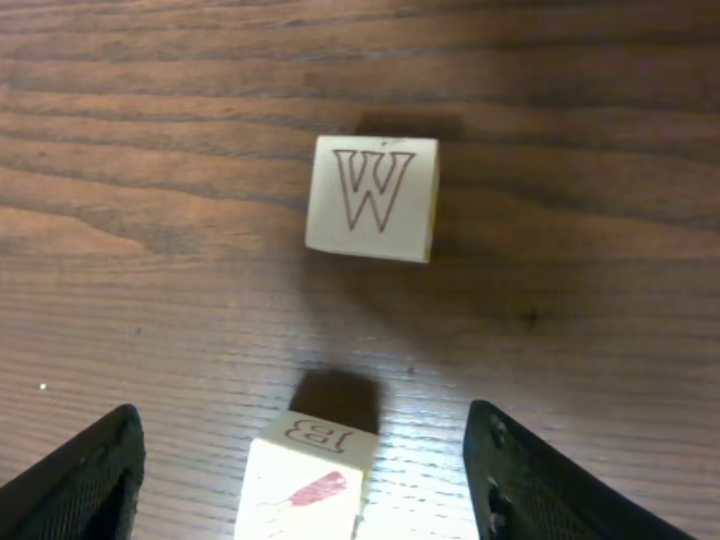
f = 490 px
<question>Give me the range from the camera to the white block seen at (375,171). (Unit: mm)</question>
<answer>121</answer>
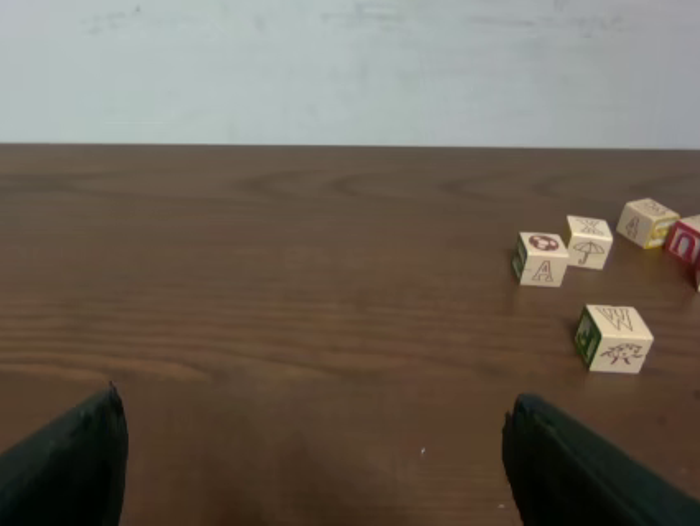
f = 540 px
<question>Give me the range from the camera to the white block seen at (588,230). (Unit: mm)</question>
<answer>417</answer>
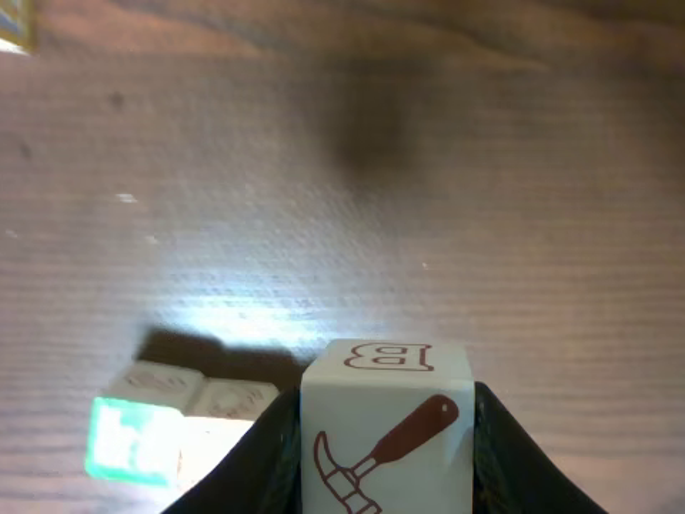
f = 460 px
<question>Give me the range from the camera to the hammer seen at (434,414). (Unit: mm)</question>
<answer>82</answer>
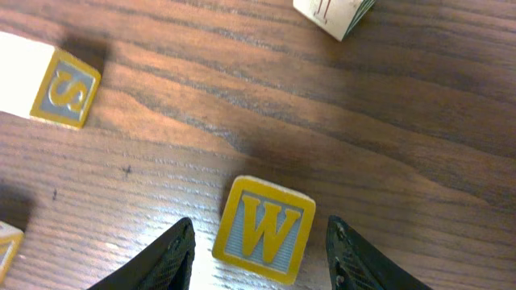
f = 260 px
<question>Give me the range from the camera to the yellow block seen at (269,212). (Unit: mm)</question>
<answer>88</answer>
